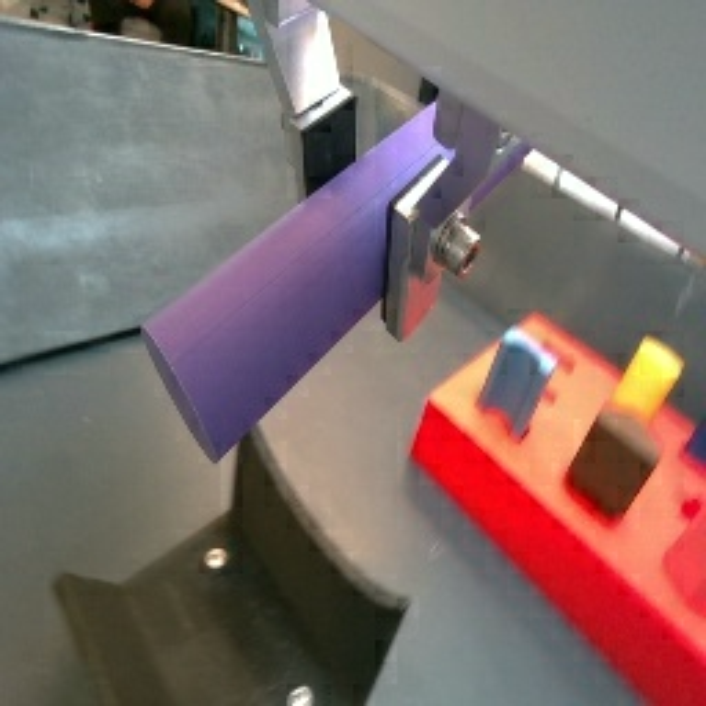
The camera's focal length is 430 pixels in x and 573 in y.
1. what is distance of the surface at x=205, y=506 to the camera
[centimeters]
The depth is 28.4 centimeters.
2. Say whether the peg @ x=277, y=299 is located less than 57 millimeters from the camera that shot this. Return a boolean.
False
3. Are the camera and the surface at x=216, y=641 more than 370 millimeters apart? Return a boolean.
False
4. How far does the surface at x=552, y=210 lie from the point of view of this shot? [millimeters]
Estimated at 525 millimeters.
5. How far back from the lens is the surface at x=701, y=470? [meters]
0.372 meters.
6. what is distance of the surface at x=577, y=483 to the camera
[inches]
Close to 12.0 inches.
